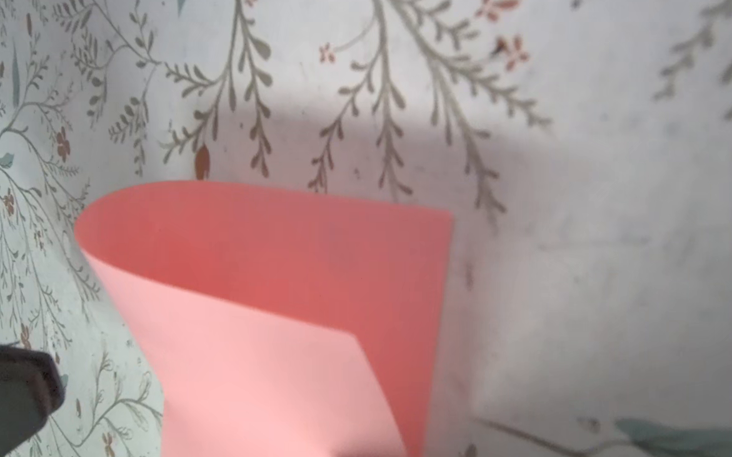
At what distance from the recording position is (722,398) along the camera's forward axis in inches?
2.28

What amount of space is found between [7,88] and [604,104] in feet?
0.944

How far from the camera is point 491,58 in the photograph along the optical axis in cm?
7.5

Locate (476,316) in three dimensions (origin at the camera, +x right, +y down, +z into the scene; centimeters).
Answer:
(2.0, 1.6, 7.7)

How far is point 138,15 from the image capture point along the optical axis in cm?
14.2

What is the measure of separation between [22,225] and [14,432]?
0.566 feet

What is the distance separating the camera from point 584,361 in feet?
0.221

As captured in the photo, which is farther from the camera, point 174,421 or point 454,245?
point 174,421

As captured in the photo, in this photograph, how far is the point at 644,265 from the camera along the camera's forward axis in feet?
0.206

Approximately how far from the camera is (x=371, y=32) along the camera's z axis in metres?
0.089

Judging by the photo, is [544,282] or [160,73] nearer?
[544,282]

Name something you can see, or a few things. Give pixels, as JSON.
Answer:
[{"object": "sheet", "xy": [255, 408]}]

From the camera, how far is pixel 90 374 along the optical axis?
18.2 centimetres

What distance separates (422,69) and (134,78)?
0.368ft

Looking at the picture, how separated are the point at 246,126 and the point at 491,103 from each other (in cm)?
6.5

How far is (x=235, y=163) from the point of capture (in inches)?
4.55

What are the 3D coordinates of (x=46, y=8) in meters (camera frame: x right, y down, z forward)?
(-0.143, -0.091, 0.188)

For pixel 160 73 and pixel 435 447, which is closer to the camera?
pixel 435 447
